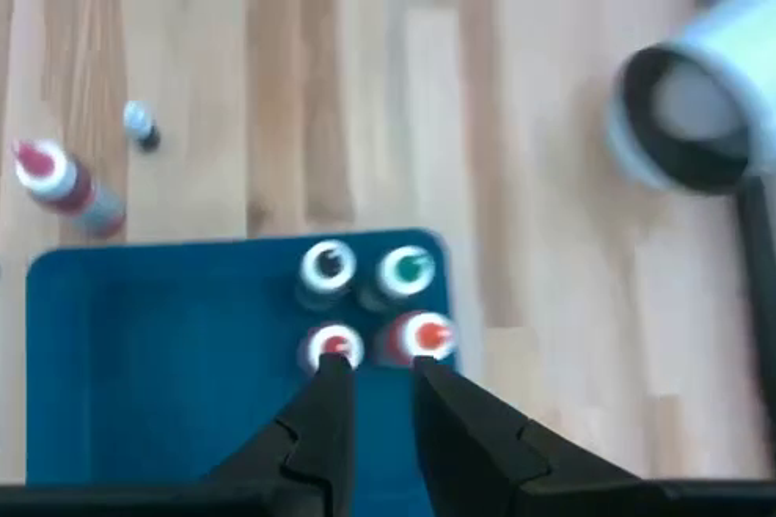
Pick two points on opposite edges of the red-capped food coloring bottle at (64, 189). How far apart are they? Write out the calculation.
Real span ≈ 3.1 cm
Endpoints: (49, 208), (84, 167)
Span in the image = √((84 - 49)² + (208 - 167)²) = 54 px
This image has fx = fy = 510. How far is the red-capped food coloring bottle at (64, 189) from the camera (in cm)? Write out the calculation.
Depth = focal length × real span / span in the image = 510 × 3.1 / 54 = 29.3 cm
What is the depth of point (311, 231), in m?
0.387
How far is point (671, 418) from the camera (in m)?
0.392
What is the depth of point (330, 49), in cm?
41.4
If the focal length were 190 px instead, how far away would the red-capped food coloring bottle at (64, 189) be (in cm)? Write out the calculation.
Depth = focal length × real span / span in the image = 190 × 3.1 / 54 = 10.9 cm
